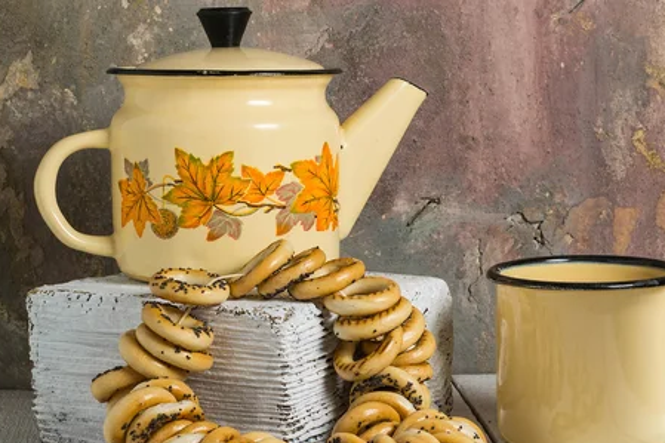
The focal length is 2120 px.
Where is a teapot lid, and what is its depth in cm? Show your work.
Location: (225, 52)
Opposite edges: (107, 70), (338, 70)
Apparent size = 338 - 107 = 231 px
True size ≈ 12.8 cm
Distance from the camera = focal length * true size / apparent size = 2120 * 12.8 / 231 = 117.5 cm
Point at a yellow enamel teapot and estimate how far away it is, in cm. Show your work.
Location: (228, 156)
Opposite edges: (36, 200), (421, 102)
Apparent size = sqrt((421 - 36)^2 + (200 - 102)^2) = 397 px
True size ≈ 22.0 cm
Distance from the camera = focal length * true size / apparent size = 2120 * 22.0 / 397 = 117.5 cm
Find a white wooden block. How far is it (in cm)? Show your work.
Location: (240, 375)
Opposite edges: (33, 363), (450, 354)
Apparent size = sqrt((450 - 33)^2 + (363 - 354)^2) = 417 px
True size ≈ 22.8 cm
Distance from the camera = focal length * true size / apparent size = 2120 * 22.8 / 417 = 115.9 cm
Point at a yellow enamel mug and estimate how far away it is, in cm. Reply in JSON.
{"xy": [596, 351], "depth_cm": 115.3}
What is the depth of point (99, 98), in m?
1.318
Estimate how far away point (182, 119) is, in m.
1.165
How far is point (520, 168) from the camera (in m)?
1.358
